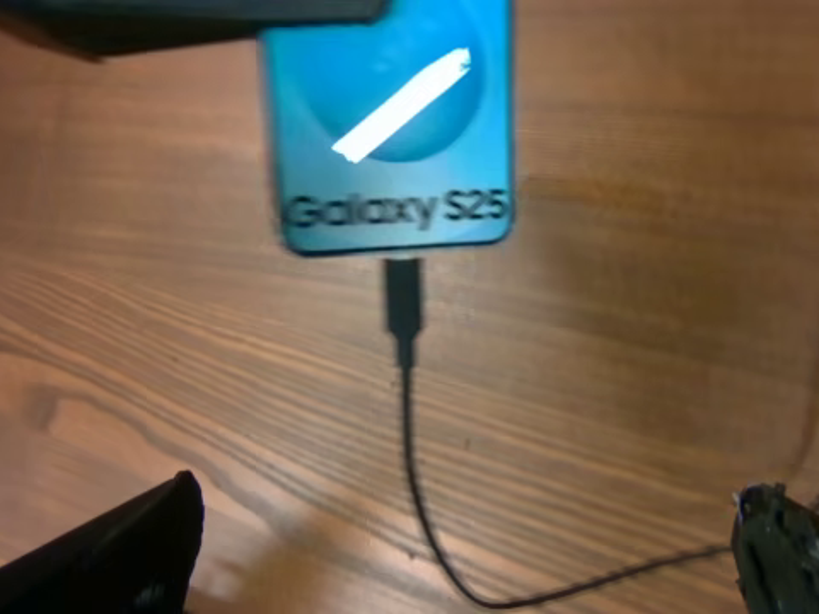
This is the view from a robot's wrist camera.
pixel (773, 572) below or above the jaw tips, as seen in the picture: below
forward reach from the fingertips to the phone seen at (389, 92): 0.09 m
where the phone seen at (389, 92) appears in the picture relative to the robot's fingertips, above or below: above
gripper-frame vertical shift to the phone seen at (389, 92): up 0.06 m
